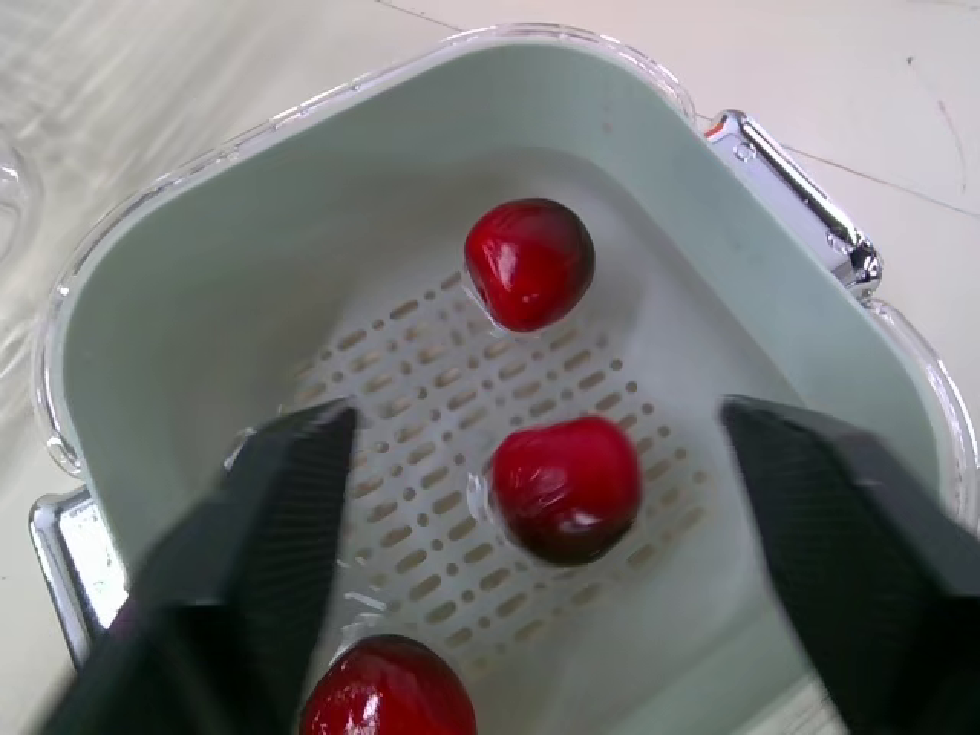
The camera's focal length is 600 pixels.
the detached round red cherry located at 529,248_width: 3.3 centimetres
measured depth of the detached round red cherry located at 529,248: 15.1 centimetres
